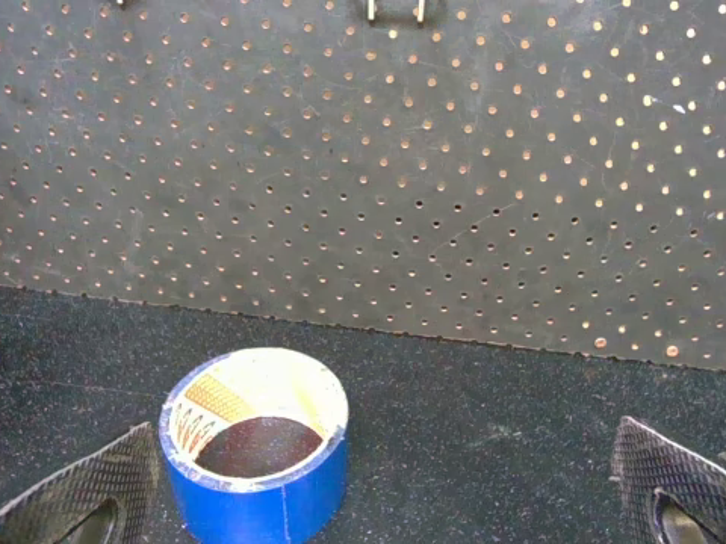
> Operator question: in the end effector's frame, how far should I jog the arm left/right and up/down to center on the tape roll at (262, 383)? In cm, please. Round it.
left: 7 cm and down: 11 cm
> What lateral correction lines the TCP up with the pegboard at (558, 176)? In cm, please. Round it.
right: 11 cm
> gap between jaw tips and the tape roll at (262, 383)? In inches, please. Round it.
~8 in
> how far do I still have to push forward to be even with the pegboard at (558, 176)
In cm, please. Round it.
~24 cm
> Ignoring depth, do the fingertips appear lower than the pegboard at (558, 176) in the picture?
yes
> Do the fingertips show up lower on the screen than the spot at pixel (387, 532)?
no
